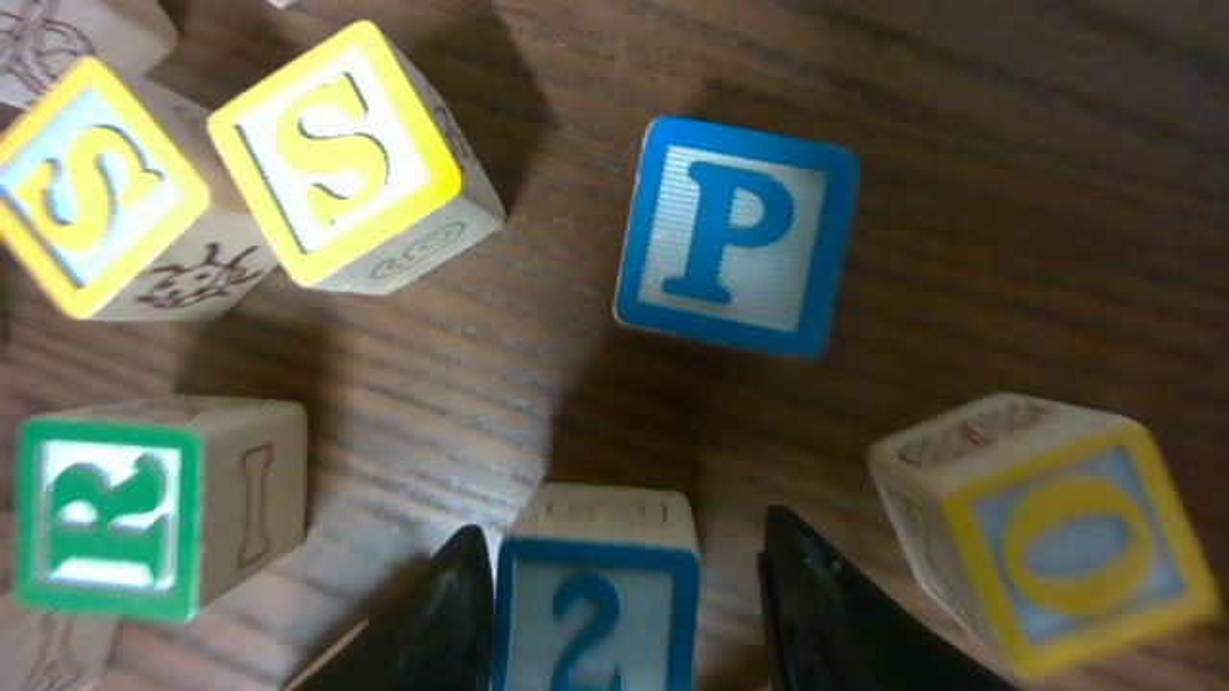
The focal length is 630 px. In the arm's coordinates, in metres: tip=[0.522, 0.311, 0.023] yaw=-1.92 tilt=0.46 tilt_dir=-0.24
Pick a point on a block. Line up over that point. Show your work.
Block: pixel (1026, 486)
Spot straight below the gripper: (606, 571)
Gap right in the image ≈ 0.059 m
Gap up in the image ≈ 0.015 m
Image right, in the arm's axes = (cos(yaw), sin(yaw)) = (cos(-1.92), sin(-1.92)) = (-0.342, -0.940)
Image up, in the arm's axes = (-sin(yaw), cos(yaw)) = (0.940, -0.342)
Move = gap right * image right + gap up * image up = 0.059 * (-0.342, -0.940) + 0.015 * (0.940, -0.342) = (-0.006, -0.061) m
New position = tip + move = (0.522, 0.311) + (-0.006, -0.061) = (0.516, 0.250) m
Length of the move = sqrt((-0.006)^2 + (-0.061)^2) = 0.061 m
Already lined up (within 0.02 m)? 0.061 >= 0.02, so no
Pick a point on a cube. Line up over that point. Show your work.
Cube: pixel (600, 553)
Spot straight below the gripper: (606, 571)
Gap right in the image ≈ 0.000 m
Gap up in the image ≈ 0.004 m
Image right, in the arm's axes = (cos(yaw), sin(yaw)) = (cos(-1.92), sin(-1.92)) = (-0.342, -0.940)
Image up, in the arm's axes = (-sin(yaw), cos(yaw)) = (0.940, -0.342)
Move = gap right * image right + gap up * image up = 0.000 * (-0.342, -0.940) + 0.004 * (0.940, -0.342) = (0.004, -0.001) m
New position = tip + move = (0.522, 0.311) + (0.004, -0.001) = (0.526, 0.310) m
Length of the move = sqrt(0.004^2 + (-0.001)^2) = 0.004 m
Already lined up (within 0.02 m)? 0.004 < 0.02, so yes
